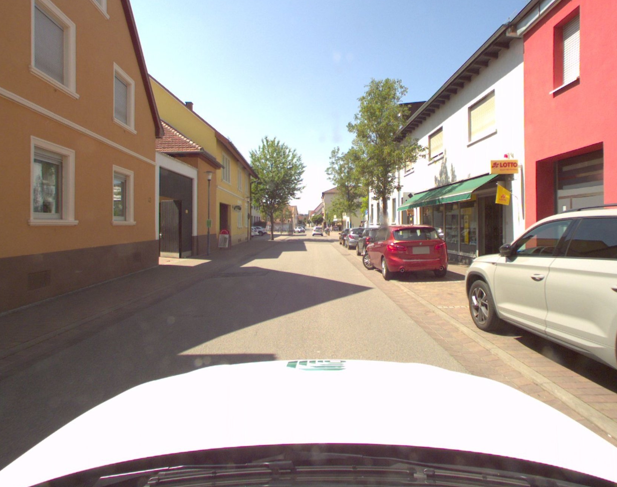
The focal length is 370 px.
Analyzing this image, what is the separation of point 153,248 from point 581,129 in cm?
1398

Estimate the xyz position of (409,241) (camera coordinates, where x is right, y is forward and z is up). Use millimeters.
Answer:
(2775, 10041, 66)

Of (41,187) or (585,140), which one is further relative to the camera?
(41,187)

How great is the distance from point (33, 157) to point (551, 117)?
38.7 ft

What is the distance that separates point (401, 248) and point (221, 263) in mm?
7800

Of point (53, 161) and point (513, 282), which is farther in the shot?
point (53, 161)

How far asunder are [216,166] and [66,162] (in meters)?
15.3

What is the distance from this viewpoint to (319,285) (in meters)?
8.65

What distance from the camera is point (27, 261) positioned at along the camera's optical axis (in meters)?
7.33

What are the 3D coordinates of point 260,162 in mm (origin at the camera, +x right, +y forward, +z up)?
(-5388, 40608, 9084)

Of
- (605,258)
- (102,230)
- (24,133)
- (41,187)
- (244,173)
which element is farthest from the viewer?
(244,173)

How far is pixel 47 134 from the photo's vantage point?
7860 millimetres

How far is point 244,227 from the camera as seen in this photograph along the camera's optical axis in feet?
120

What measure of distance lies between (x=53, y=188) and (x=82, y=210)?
33.6 inches

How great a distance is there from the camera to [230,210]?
2947 cm

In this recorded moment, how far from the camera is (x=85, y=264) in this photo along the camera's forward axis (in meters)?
9.51

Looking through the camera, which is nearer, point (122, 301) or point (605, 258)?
point (605, 258)

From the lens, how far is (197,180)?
19.5m

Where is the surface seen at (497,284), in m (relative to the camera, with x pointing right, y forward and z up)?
(2.46, 4.77, -0.52)

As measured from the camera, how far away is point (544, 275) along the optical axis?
377 cm

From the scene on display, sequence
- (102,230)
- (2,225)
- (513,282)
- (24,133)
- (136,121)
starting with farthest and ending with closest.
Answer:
(136,121) > (102,230) > (24,133) > (2,225) > (513,282)

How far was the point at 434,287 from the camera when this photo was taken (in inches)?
330

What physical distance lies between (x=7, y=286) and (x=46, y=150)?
312 centimetres
